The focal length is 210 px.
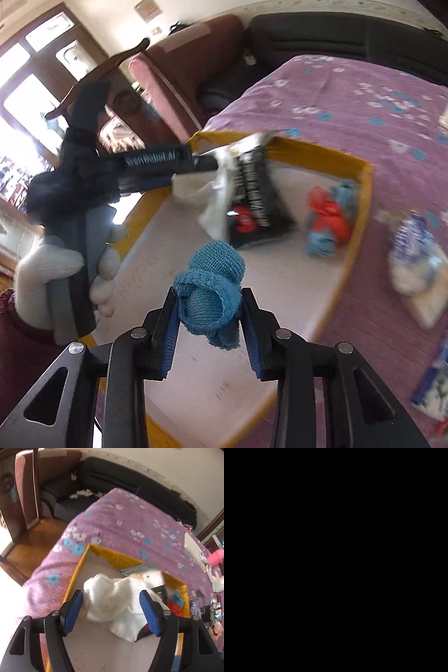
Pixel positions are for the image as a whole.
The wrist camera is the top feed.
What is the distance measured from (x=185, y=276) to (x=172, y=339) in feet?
0.10

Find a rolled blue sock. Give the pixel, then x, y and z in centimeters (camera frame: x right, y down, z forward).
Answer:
[212,286], at (-0.5, 2.7, 8.9)

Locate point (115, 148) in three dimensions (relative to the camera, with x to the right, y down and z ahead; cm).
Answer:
(-122.3, -89.6, 210.6)

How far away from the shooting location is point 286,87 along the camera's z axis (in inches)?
13.70

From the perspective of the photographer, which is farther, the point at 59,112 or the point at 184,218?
the point at 59,112

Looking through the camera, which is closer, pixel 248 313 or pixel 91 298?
pixel 248 313

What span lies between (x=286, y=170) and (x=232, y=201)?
0.09 metres

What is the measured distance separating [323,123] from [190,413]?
0.39 metres

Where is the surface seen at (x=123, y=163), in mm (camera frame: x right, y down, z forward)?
(-64, -40, 121)

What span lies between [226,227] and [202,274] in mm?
118

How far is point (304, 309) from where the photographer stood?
0.511 ft

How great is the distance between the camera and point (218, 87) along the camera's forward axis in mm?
1075

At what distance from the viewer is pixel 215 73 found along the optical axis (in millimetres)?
1147

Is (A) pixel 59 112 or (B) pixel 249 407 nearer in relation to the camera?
(B) pixel 249 407

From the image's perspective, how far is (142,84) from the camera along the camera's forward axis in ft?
3.33

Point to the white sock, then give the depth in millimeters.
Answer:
[208,193], 228 millimeters

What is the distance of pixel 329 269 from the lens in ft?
0.54

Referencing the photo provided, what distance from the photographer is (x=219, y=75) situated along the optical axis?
1133mm

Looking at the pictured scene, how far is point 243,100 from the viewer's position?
1.189 ft
